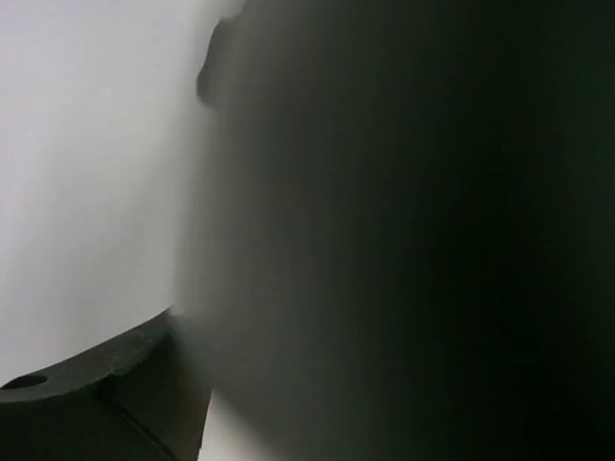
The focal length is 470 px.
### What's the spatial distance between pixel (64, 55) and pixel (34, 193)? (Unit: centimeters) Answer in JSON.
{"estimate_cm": 9.9}

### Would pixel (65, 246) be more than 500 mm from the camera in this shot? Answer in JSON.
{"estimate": false}

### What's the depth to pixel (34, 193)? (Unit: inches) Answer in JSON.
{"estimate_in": 11.3}

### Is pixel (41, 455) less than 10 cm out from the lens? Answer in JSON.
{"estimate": true}

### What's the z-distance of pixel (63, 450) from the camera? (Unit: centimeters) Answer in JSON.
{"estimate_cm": 6.4}

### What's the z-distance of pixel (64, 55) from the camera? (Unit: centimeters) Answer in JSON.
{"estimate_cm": 31.8}

